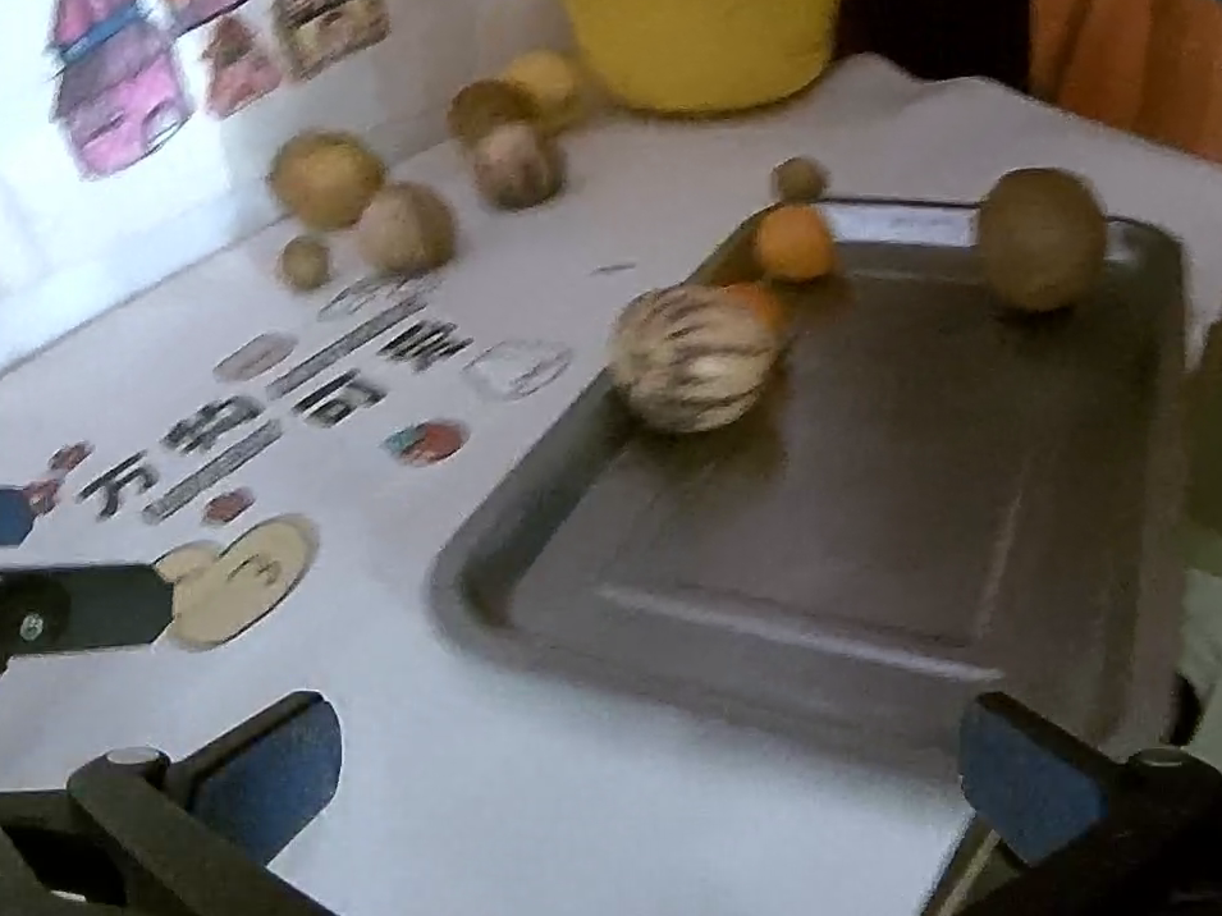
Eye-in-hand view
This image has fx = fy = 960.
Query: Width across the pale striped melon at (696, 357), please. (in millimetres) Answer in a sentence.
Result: The width of the pale striped melon at (696, 357) is 58 millimetres.
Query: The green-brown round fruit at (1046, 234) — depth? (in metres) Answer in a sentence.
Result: The estimated depth of the green-brown round fruit at (1046, 234) from the camera is 0.333 metres.
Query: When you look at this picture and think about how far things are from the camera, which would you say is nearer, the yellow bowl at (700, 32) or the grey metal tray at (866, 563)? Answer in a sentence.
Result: Looking at the yellow bowl at (700, 32) and the grey metal tray at (866, 563), the camera sits closer to the grey metal tray.
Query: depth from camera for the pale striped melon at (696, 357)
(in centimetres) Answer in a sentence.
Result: From the viewpoint of this photo, the pale striped melon at (696, 357) is 30.4 centimetres away.
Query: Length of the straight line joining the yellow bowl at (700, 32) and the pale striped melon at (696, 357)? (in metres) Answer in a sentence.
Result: The real-world distance between the yellow bowl at (700, 32) and the pale striped melon at (696, 357) is approximately 0.319 metres.
